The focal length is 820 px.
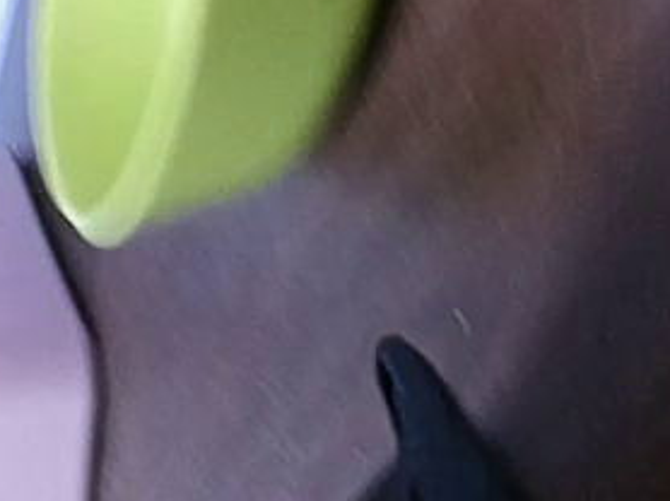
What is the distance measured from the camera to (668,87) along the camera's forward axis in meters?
0.114

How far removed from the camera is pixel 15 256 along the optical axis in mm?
378

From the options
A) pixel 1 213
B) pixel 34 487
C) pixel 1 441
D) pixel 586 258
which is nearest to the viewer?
pixel 586 258

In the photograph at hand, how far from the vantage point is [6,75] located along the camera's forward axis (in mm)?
546

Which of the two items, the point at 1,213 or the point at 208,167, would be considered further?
the point at 1,213

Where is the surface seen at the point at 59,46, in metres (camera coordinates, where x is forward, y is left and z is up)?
(0.213, 0.077, 0.055)

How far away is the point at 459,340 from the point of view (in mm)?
155

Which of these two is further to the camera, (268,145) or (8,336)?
(8,336)

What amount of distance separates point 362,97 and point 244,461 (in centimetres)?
11.3

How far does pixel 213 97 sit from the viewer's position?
135 mm

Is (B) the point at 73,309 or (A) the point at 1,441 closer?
(A) the point at 1,441

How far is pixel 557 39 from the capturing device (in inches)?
5.22

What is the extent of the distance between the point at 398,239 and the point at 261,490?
0.095 meters

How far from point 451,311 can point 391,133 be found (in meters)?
0.041

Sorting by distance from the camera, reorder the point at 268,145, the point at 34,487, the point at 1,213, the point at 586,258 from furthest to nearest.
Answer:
the point at 1,213 > the point at 34,487 > the point at 268,145 > the point at 586,258

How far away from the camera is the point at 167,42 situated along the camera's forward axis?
221mm

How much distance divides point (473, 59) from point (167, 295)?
160 mm

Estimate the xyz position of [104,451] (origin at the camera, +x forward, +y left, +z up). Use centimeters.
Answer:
(35.1, 10.5, -8.9)

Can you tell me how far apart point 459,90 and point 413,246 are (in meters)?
0.033

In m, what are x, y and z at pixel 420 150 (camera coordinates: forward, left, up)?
(0.164, -0.017, 0.020)

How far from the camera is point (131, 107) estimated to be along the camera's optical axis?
21.4cm

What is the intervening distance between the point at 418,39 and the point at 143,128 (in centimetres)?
8.2

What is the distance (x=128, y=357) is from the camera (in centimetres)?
31.5
